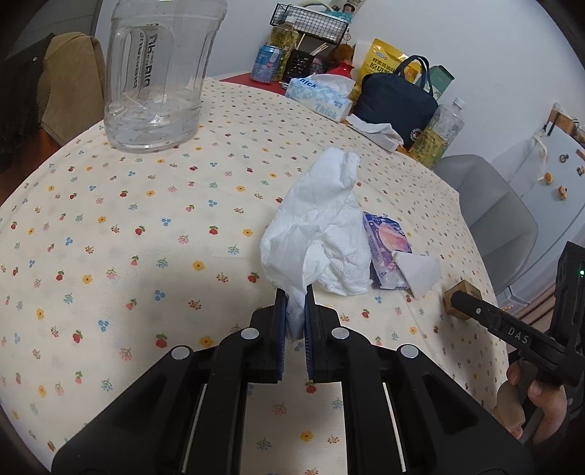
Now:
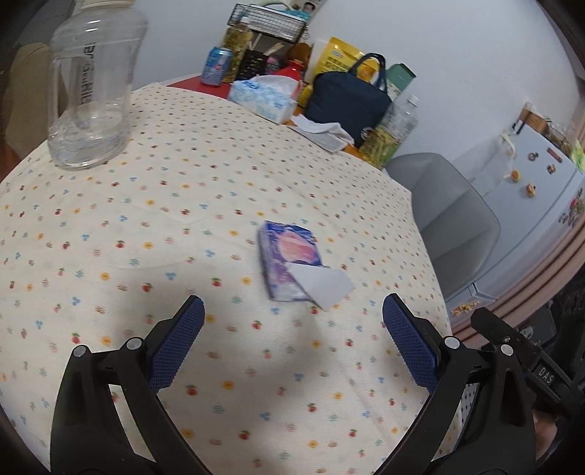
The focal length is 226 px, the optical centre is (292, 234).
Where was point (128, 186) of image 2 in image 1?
[209, 171]
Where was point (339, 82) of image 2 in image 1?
[390, 84]
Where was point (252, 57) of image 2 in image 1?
[297, 57]
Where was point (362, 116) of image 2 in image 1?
[412, 118]
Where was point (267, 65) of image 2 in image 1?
[312, 65]
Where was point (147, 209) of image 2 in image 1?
[237, 195]
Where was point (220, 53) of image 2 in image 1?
[271, 51]
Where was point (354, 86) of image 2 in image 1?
[404, 88]
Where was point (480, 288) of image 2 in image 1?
[515, 291]
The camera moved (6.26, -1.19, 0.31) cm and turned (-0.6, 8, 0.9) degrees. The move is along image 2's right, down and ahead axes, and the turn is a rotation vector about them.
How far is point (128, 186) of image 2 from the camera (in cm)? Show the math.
Match in image 1: (209, 171)
Lens distortion: too large to triangulate
Depth ≈ 18.4 cm
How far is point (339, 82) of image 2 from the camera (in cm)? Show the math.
Match in image 1: (390, 84)
Lens distortion: too large to triangulate
Depth ≈ 49.5 cm
